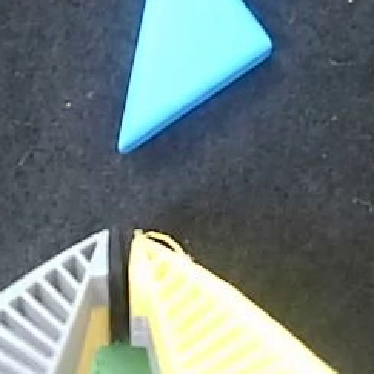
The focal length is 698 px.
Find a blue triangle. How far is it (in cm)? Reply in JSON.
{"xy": [187, 33], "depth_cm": 12.6}
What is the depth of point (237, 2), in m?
0.126
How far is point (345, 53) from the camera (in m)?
0.132
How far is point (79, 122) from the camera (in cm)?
13.6
